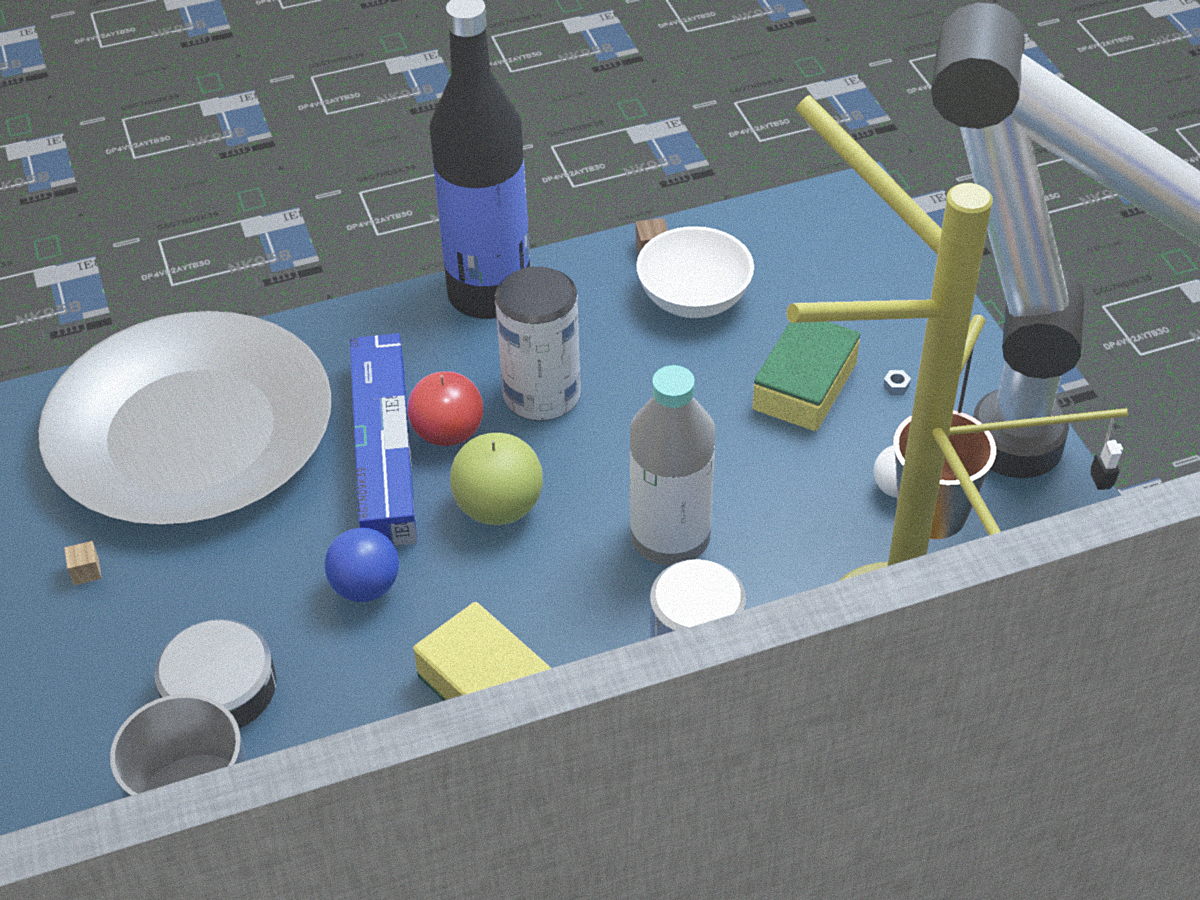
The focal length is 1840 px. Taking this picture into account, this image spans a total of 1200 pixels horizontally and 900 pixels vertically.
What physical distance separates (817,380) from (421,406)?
0.33 m

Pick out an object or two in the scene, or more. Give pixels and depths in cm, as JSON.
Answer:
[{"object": "can", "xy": [538, 342], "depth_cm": 147.5}, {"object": "bottle", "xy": [671, 471], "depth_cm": 136.1}]

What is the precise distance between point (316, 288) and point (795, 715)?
7.307 ft

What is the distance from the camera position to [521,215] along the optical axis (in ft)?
5.15

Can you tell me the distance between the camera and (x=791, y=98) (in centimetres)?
317.2

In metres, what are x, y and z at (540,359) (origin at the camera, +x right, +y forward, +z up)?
(-0.048, 1.489, 0.073)

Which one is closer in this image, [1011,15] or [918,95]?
[1011,15]

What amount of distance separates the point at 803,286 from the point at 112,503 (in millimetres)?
630

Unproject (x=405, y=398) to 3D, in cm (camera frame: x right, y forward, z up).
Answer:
(-16.3, 154.4, 4.3)

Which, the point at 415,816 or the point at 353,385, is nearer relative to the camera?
the point at 415,816

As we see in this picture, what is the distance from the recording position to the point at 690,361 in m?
1.59

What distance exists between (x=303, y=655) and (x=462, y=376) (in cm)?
27.3

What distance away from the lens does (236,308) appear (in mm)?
2846

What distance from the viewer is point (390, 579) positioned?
4.596ft

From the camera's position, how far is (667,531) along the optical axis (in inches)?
55.62

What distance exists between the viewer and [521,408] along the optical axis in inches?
60.57

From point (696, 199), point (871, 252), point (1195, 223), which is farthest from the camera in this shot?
point (696, 199)

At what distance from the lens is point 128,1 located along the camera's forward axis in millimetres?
3396
